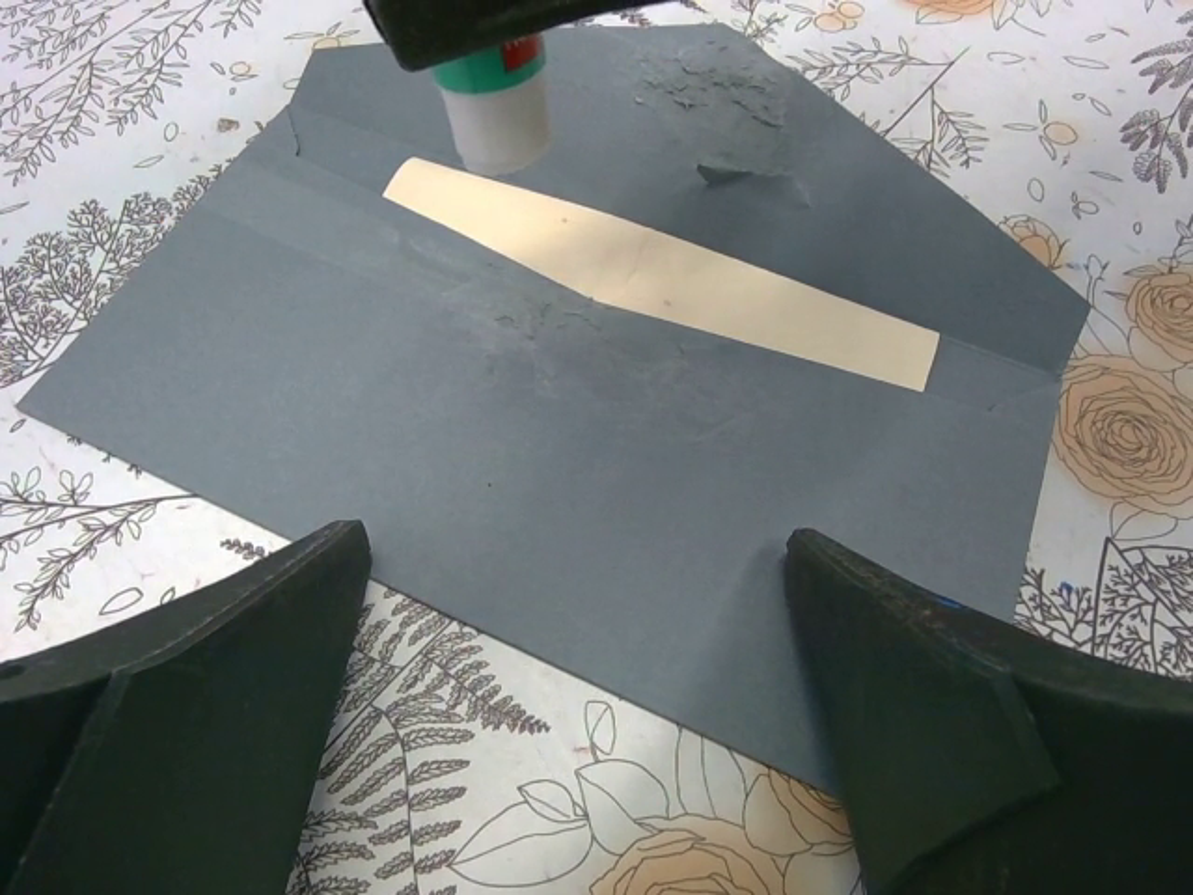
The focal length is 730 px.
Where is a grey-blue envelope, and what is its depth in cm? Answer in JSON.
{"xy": [560, 448], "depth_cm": 16.3}
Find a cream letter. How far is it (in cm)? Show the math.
Position in the image: (671, 280)
Opposite edges: (388, 186), (931, 367)
Span in pixels = sqrt((931 - 388)**2 + (367 - 186)**2) = 572 px
Actual span ~ 14.7 cm
Distance = focal length * actual span / span in pixels = 730 * 14.7 / 572 = 18.8 cm
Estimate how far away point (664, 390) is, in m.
0.170
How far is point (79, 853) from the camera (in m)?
0.067
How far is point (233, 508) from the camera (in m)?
0.157
